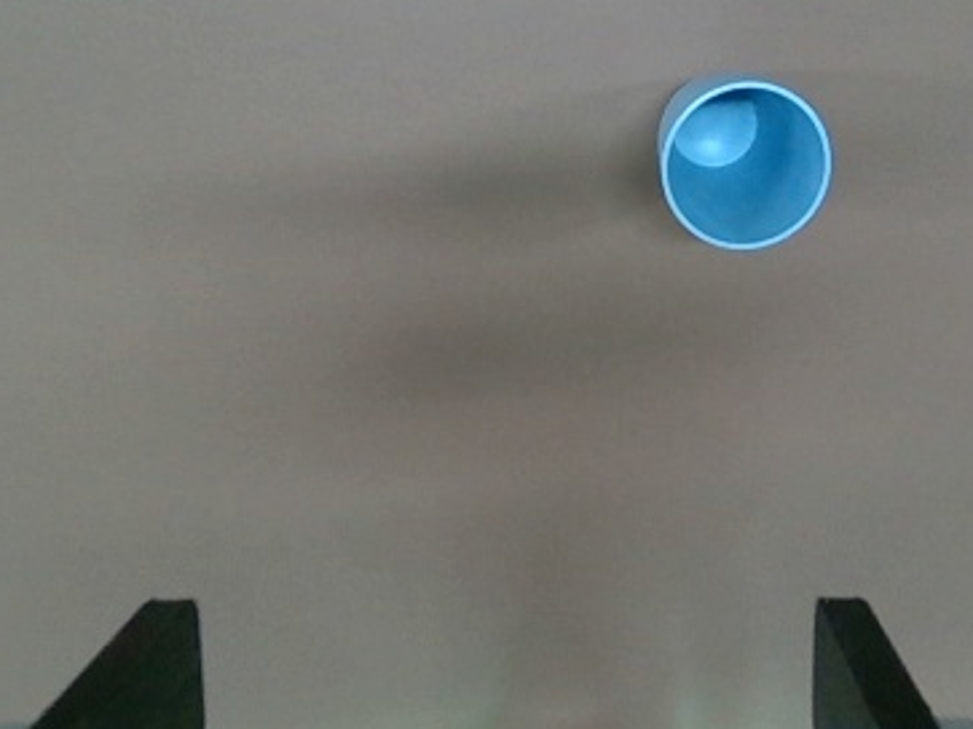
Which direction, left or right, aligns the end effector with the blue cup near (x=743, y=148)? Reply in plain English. Hmm, right.
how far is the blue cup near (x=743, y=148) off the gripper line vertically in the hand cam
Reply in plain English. Jog 2.8 inches up.
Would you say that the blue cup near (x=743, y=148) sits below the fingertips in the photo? No.
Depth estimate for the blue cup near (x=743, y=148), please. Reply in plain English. Somewhere near 22.3 inches.
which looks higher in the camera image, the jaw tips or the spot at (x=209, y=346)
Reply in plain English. In the camera image, the spot at (x=209, y=346) appears higher than the jaw tips.
